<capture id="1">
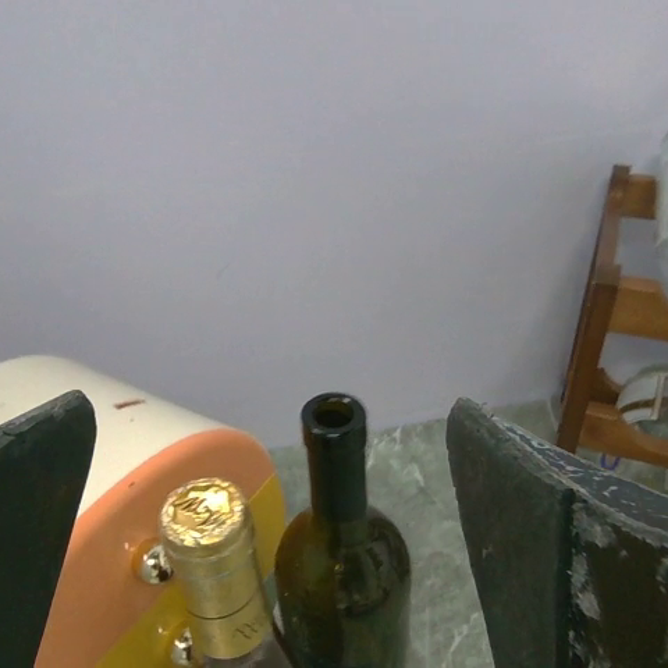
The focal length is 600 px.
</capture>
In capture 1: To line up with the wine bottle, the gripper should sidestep left.
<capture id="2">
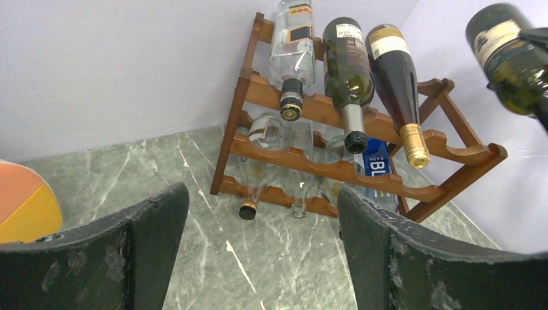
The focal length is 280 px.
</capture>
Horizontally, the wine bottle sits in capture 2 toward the right.
